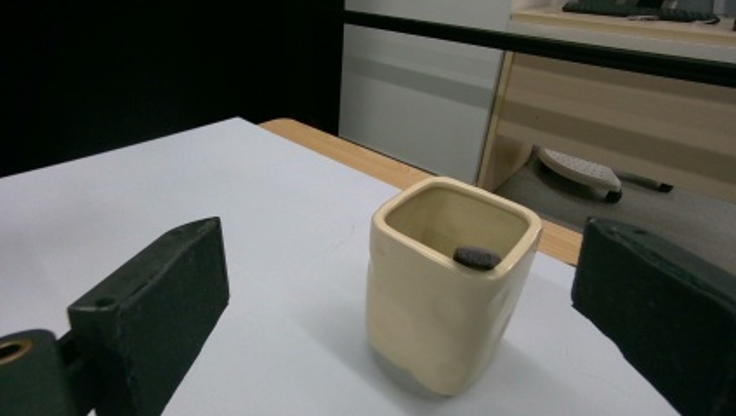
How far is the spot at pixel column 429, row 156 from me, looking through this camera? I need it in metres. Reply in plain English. The spot at pixel column 429, row 156 sits 1.68 metres from the camera.
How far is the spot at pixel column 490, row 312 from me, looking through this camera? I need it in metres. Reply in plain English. The spot at pixel column 490, row 312 sits 0.19 metres from the camera.
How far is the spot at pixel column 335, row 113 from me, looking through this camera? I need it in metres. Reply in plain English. The spot at pixel column 335, row 113 sits 1.69 metres from the camera.
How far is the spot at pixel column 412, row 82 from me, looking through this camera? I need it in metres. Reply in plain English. The spot at pixel column 412, row 82 sits 1.57 metres from the camera.
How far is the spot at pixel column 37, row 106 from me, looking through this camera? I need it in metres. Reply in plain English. The spot at pixel column 37, row 106 sits 0.87 metres from the camera.
